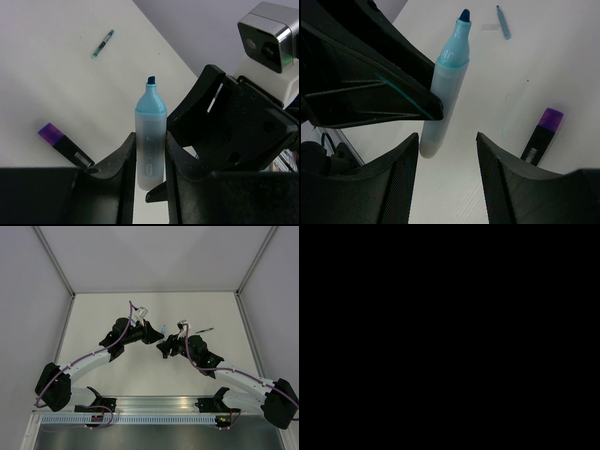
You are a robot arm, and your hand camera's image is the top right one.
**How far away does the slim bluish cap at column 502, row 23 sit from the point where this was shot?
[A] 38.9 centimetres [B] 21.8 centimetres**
A

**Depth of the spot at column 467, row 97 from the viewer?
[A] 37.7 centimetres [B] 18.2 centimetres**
A

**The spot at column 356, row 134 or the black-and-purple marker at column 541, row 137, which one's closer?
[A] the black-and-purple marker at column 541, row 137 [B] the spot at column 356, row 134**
A

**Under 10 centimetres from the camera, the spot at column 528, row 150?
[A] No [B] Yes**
A

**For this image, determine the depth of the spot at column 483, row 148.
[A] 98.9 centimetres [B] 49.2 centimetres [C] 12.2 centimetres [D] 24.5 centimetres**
C

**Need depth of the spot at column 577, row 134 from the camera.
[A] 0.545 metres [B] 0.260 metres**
B

